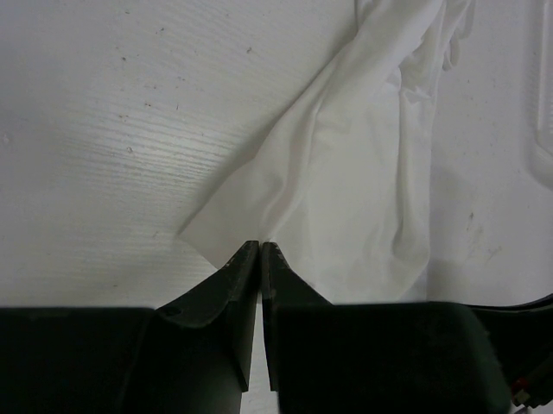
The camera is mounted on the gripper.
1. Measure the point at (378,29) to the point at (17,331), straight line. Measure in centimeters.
32.2
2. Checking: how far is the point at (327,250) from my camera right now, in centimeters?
25.6
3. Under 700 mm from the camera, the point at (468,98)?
Yes.
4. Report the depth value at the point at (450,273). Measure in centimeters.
37.1
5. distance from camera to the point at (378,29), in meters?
0.283
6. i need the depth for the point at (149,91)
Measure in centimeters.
17.6
